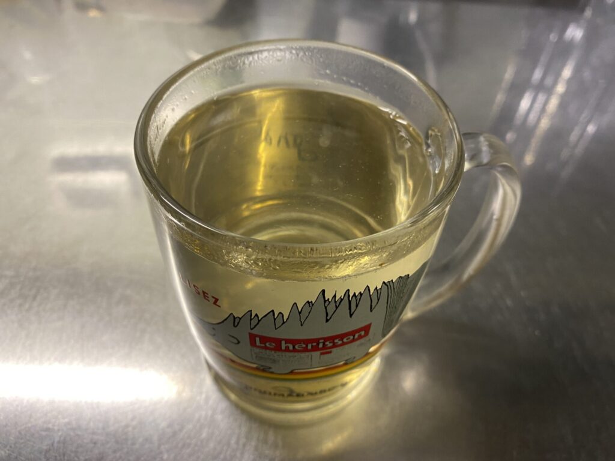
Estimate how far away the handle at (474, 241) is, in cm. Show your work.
Edges: (474, 132), (414, 318)
Physical size ≈ 6.3 cm
Size in the image = √((474 - 414)² + (318 - 132)²) = 195 px
Focal length ≈ 460 px
Depth = focal length · physical size / size in the image = 460 · 6.3 / 195 = 14.9 cm
